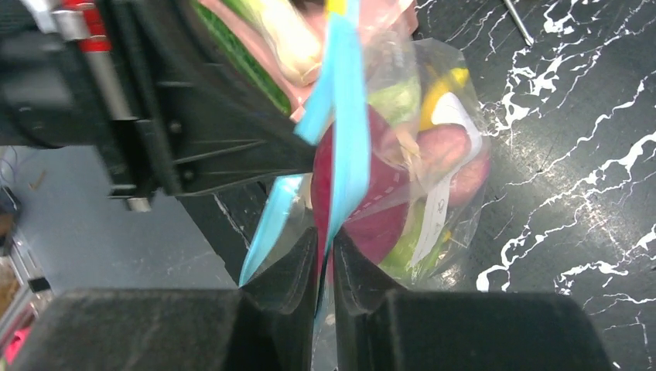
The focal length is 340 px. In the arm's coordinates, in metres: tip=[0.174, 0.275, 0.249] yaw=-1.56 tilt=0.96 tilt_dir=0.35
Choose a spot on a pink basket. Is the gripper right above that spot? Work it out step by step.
Pink basket: pixel (295, 90)
Spot straight below the gripper: (415, 208)
Offset right in the image ≈ -0.139 m
Offset up in the image ≈ 0.142 m
Image right, in the arm's axes = (cos(yaw), sin(yaw)) = (cos(-1.56), sin(-1.56)) = (0.011, -1.000)
Image up, in the arm's axes = (-sin(yaw), cos(yaw)) = (1.000, 0.011)
Move = offset right × image right + offset up × image up = -0.139 × (0.011, -1.000) + 0.142 × (1.000, 0.011) = (0.140, 0.141) m
New position = tip + move = (0.174, 0.275) + (0.140, 0.141) = (0.314, 0.416) m
Length of the move = √(0.140² + 0.141²) = 0.199 m
Lined up (within 0.02 m)? 0.199 ≥ 0.02, so no
